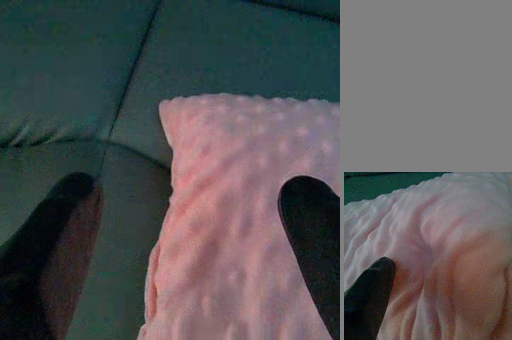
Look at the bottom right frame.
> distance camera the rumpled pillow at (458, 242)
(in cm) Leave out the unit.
7.8
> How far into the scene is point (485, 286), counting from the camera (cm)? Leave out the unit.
6.8
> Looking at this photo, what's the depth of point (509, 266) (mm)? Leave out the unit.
71
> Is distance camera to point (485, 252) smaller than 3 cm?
No
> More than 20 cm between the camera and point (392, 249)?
No
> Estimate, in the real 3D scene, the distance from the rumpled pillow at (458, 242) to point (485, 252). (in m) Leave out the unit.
0.015
